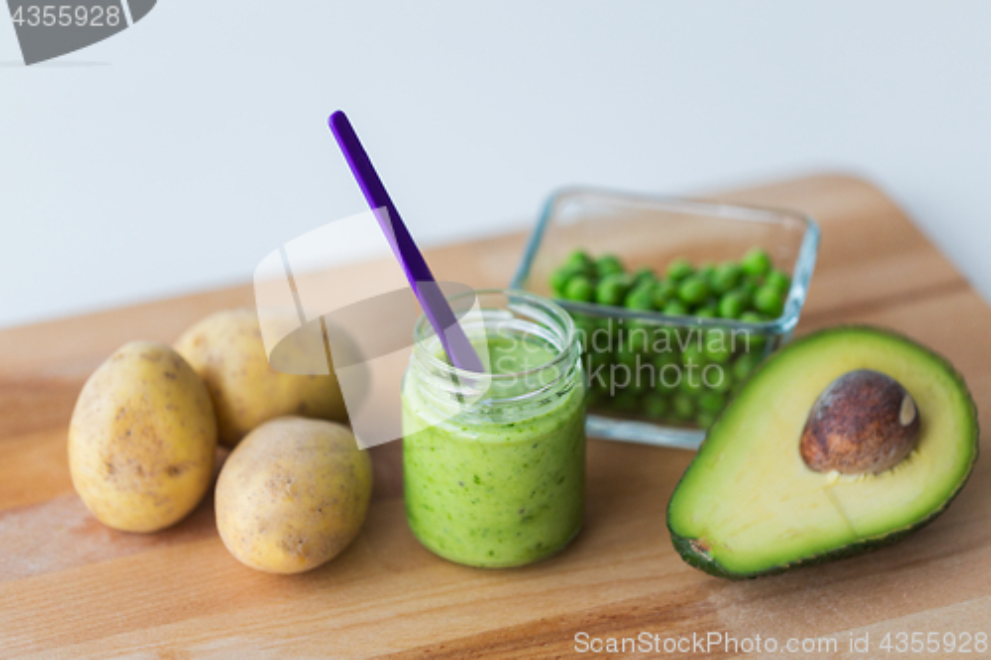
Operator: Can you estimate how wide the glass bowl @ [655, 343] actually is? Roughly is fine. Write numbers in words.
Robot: Twelve centimetres
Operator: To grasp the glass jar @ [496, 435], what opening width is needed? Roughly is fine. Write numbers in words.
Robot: Six centimetres
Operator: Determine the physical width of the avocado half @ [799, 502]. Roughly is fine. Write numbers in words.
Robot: Seven centimetres
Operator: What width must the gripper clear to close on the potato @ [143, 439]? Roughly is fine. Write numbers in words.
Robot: Five centimetres
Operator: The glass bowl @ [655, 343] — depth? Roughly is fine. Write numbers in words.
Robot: Fifty-seven centimetres
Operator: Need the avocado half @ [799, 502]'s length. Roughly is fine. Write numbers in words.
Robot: Eleven centimetres
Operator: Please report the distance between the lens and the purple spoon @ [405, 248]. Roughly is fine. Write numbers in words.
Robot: Forty-nine centimetres
